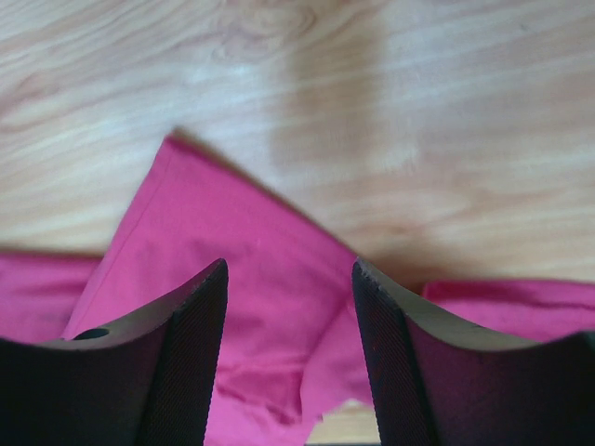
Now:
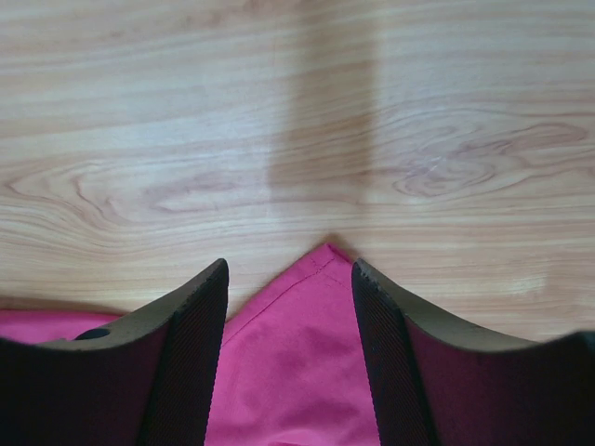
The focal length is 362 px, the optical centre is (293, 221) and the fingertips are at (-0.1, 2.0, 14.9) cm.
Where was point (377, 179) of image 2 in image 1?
[194, 51]
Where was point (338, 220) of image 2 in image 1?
[174, 109]
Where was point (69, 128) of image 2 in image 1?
out of view
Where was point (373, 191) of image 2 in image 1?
[195, 67]
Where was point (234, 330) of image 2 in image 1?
[116, 249]
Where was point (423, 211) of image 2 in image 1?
[255, 81]
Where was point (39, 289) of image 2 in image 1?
out of view
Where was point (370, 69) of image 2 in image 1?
out of view
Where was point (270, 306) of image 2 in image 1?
[141, 218]
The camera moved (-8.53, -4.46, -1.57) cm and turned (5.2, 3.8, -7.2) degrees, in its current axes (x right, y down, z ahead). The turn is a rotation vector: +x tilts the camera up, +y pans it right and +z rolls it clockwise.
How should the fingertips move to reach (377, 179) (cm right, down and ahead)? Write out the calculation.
Match in image 1: (194, 51)
Lens distortion: small
Corrected for the turn = (194, 51) rotated by (-5.2, -3.8, 7.2) degrees = (192, 75)
Shift in x = 192 − 377 = -185 px
Pixels from centre = 192 − 293 = -101 px
Depth = (focal length × move right − pixels from centre × move ahead) / shift = (362 × (-8.53) − (-101) × (-1.57)) / (-185) = (-3087.86 − 158.57) / (-185) = -3246.43 / (-185) = 17.5 cm
Right of the camera = (x − centre x) × depth / focal length = (377 − 293) × 17.5 / 362 = 4.1 cm
Down from the camera = (y − centre y) × depth / focal length = (179 − 221) × 17.5 / 362 = -2.0 cm
From the fingertips = (right, down, depth) − fingertips = (4.1, -2.0, 17.5) − (-0.1, 2.0, 14.9) = (4.2, -4.0, 2.6) cm
Would closing now pinch that exact spot? no
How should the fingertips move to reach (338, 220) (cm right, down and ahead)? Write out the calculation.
Match in image 1: (174, 109)
Lens distortion: small
Corrected for the turn = (174, 109) rotated by (-5.2, -3.8, 7.2) degrees = (163, 127)
Shift in x = 163 − 338 = -175 px
Pixels from centre = 163 − 293 = -130 px
Depth = (focal length × move right − pixels from centre × move ahead) / shift = (362 × (-8.53) − (-130) × (-1.57)) / (-175) = (-3087.86 − 204.1) / (-175) = -3291.96 / (-175) = 18.8 cm
Right of the camera = (x − centre x) × depth / focal length = (338 − 293) × 18.8 / 362 = 2.3 cm
Down from the camera = (y − centre y) × depth / focal length = (220 − 221) × 18.8 / 362 = -0.1 cm
From the fingertips = (right, down, depth) − fingertips = (2.3, -0.1, 18.8) − (-0.1, 2.0, 14.9) = (2.4, -2.1, 3.9) cm
Would closing now pinch that exact spot? no
